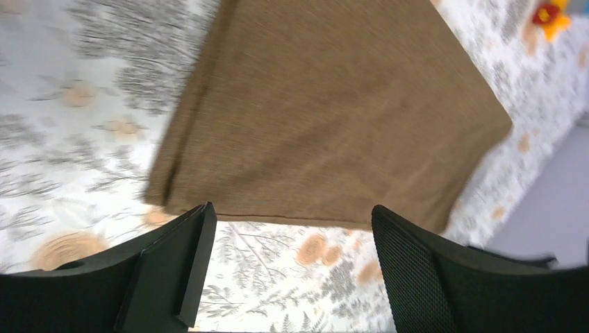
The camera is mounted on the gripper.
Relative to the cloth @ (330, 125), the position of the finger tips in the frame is lower.
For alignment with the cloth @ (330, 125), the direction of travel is right.
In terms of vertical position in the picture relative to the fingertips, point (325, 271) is further down.
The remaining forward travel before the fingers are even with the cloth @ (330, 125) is 12.0 cm.
